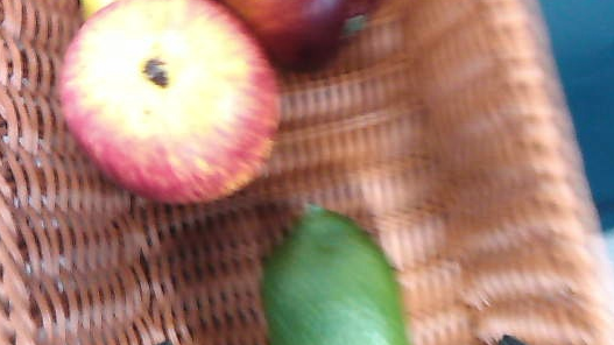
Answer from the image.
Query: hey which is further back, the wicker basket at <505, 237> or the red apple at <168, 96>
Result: The wicker basket.
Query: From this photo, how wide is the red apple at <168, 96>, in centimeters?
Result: About 6.3 centimeters.
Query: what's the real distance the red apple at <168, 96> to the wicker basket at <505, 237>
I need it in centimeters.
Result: That's roughly 13.0 centimeters.
